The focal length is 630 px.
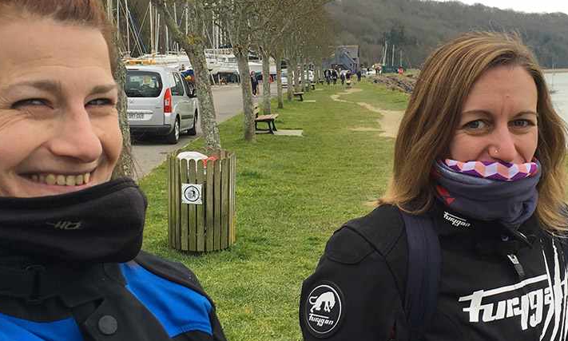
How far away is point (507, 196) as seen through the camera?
1.78m

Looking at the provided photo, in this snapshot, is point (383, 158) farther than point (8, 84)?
Yes

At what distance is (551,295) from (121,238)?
4.19 feet

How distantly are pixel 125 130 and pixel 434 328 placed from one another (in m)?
4.51

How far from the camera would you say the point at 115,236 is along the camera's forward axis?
127 cm

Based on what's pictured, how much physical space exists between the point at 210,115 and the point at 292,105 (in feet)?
75.9

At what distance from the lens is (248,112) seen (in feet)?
55.0

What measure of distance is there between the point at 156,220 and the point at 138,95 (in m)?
7.40

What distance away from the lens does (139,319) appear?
51.9 inches

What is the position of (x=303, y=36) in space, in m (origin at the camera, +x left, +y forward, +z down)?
(-1.25, 38.56, -8.25)

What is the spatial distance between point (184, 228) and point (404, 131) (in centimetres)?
495

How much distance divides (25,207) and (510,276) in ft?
4.28

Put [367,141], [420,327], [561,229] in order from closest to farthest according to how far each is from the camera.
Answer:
[420,327] < [561,229] < [367,141]

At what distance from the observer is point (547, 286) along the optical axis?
6.07 ft

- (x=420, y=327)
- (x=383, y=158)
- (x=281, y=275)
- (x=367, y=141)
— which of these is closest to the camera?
(x=420, y=327)

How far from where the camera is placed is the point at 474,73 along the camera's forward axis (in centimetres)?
185

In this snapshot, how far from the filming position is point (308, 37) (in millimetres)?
41421

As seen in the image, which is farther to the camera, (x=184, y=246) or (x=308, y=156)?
(x=308, y=156)

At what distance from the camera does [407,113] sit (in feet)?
6.73

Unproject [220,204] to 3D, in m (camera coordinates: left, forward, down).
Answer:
(0.66, 6.69, 0.35)

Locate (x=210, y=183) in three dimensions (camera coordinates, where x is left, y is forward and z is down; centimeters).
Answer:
(74, 657, 13)

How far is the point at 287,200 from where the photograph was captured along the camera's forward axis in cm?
975

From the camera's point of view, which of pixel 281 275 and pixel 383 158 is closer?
pixel 281 275
